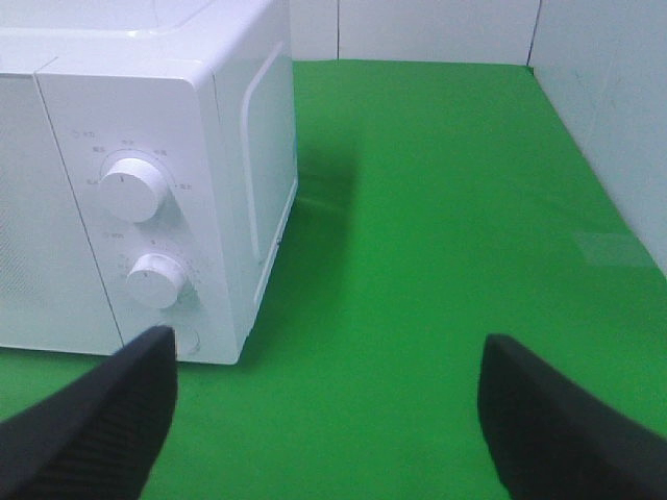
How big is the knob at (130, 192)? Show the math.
Real span ≈ 3.9 cm
Edges: (113, 214), (152, 165)
Span in the image = √((152 - 113)² + (214 - 165)²) = 63 px
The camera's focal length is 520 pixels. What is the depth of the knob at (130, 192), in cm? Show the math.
Depth = focal length · real span / span in the image = 520 · 3.9 / 63 = 32.2 cm
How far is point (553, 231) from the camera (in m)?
0.582
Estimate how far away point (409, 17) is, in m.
0.933
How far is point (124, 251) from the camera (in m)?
0.358
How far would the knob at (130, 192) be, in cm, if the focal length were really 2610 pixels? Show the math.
Depth = focal length · real span / span in the image = 2610 · 3.9 / 63 = 161.6 cm
